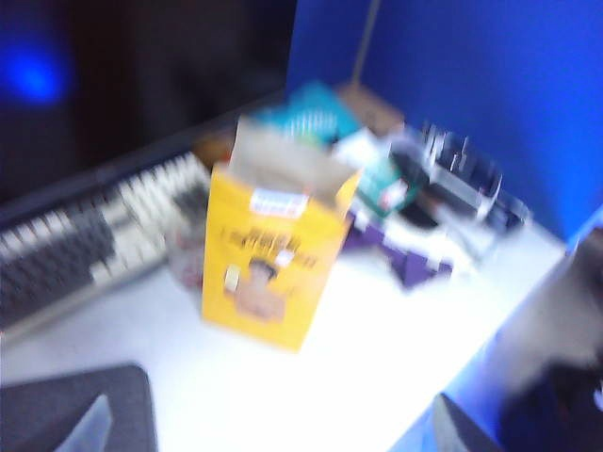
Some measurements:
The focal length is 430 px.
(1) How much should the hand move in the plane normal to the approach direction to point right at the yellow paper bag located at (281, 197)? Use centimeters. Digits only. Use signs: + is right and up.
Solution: (-2.2, -10.0)
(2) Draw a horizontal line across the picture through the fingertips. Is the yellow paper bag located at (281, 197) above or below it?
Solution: above
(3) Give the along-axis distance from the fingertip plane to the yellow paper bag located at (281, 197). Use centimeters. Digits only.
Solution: 32.0
